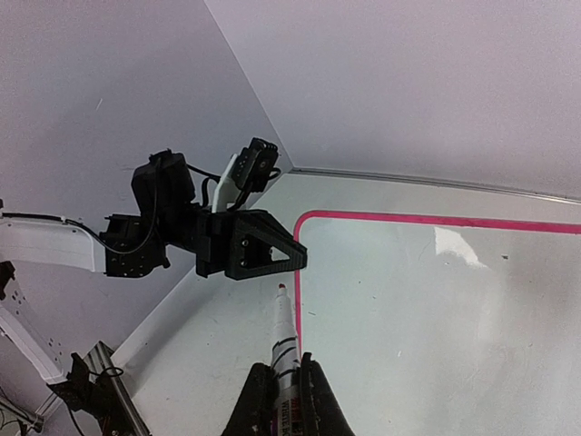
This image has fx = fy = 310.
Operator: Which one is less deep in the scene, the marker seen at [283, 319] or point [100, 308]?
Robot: The marker seen at [283, 319] sits closer.
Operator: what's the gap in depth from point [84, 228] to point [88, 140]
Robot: It's 23.8 cm deeper.
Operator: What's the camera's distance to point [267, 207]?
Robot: Maybe 83.2 cm.
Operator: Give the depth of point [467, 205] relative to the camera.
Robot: Roughly 51.2 cm.
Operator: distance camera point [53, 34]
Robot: Somewhere near 45.8 cm.
